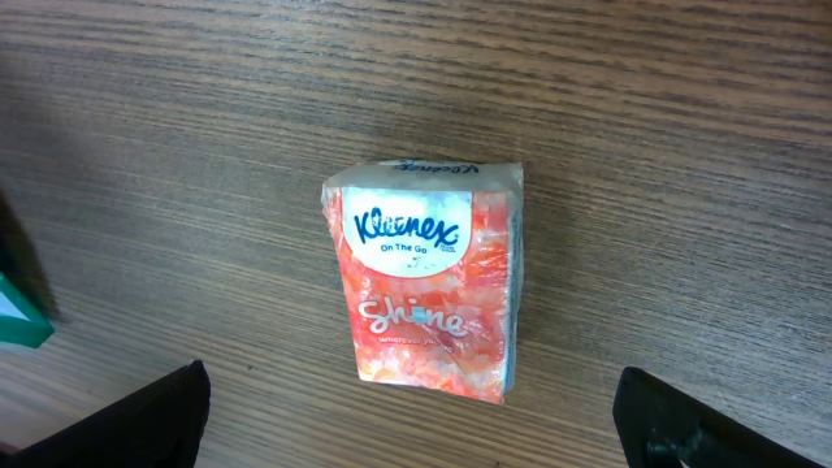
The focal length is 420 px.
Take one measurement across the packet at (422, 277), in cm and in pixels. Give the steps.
Real size ~ 7.0 cm
Edges: (422, 161), (422, 385)
Apparent size = 385 - 161 = 224 px
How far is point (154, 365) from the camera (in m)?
0.232
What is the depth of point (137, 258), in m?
0.193
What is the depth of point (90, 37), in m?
0.145
